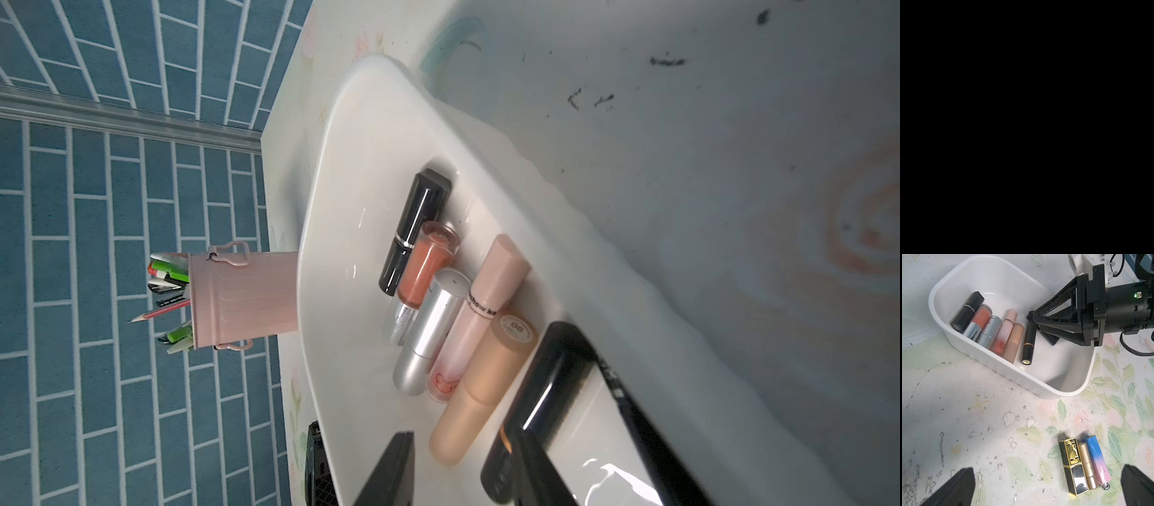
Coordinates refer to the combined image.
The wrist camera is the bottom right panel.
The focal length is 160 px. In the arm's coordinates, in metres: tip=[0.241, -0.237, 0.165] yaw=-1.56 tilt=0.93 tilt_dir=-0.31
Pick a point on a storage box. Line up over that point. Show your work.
Storage box: pixel (1002, 367)
Spot straight below the gripper: (1005, 459)
Offset right in the picture ≈ -0.022 m
Offset up in the picture ≈ 0.114 m
Picture right, in the arm's axes = (cos(yaw), sin(yaw)) = (cos(-1.56), sin(-1.56)) = (0.011, -1.000)
Picture up, in the arm's axes = (-sin(yaw), cos(yaw)) = (1.000, 0.011)
Move = offset right × picture right + offset up × picture up = -0.022 × (0.011, -1.000) + 0.114 × (1.000, 0.011) = (0.114, 0.023) m
New position = tip + move = (0.241, -0.237) + (0.114, 0.023) = (0.355, -0.214) m
Length of the move = √(0.114² + 0.023²) = 0.116 m
Lined up before the move (within 0.02 m)? 0.116 ≥ 0.02, so no
